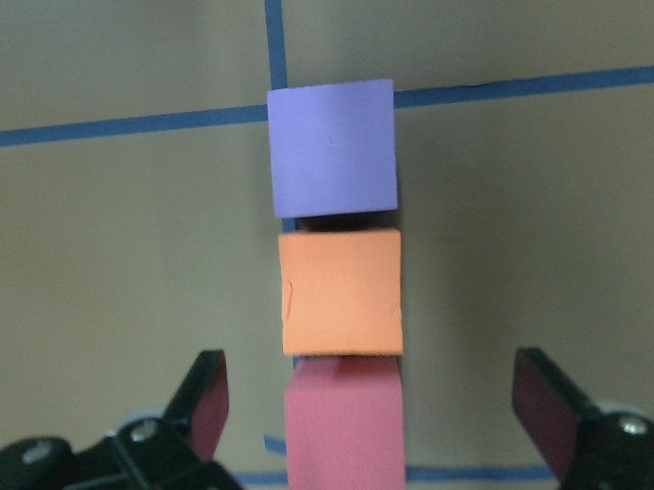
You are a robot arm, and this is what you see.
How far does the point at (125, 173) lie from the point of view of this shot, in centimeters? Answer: 26.4 cm
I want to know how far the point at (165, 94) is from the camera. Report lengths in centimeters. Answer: 25.8 cm
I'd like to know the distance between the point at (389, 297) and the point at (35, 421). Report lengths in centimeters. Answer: 24.0 cm
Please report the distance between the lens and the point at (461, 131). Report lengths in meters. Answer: 0.249 m
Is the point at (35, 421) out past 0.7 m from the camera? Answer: no
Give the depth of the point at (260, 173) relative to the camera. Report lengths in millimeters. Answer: 258 mm
